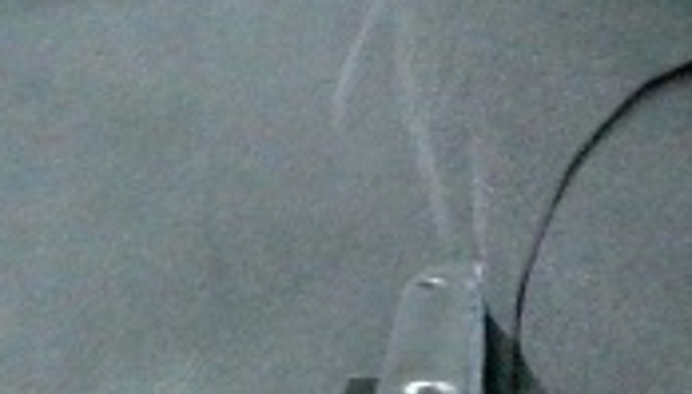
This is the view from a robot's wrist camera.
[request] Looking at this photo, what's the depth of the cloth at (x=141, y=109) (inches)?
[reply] 6.5 inches.
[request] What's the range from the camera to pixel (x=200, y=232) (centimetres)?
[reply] 13.8 centimetres.
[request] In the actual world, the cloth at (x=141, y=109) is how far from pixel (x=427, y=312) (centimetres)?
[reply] 9.5 centimetres.
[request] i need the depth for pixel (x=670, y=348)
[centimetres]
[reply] 7.3 centimetres.
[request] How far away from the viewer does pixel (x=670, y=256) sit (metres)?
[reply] 0.077 metres.
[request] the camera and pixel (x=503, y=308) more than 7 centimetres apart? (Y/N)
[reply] Y.
